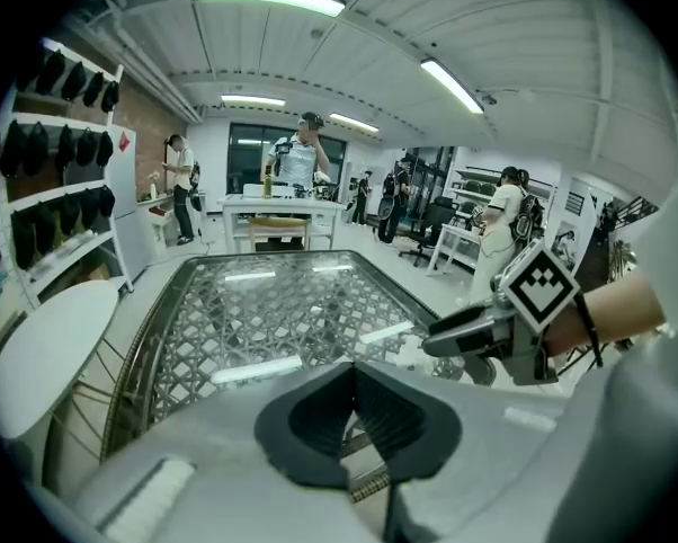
1. Let me know the depth of the spot at pixel (x=401, y=239).
400.6 cm
2. Give me the range from the camera to the spot at pixel (x=265, y=323).
30.6 cm
3. What depth would a depth sensor at the camera report for the spot at pixel (x=457, y=286)?
209.7 cm
4. What is the Euclidean distance between the spot at pixel (x=362, y=215) and the spot at pixel (x=401, y=239)?
134.3 cm
5. Is it more than 30 cm from the camera to the spot at pixel (x=265, y=291)? (Y/N)
Y
6. Find the distance between the spot at pixel (x=412, y=334) and the camera.
33.1 cm
7. Which is nearest the camera out of the spot at pixel (x=362, y=215) and the spot at pixel (x=347, y=344)?
The spot at pixel (x=347, y=344)
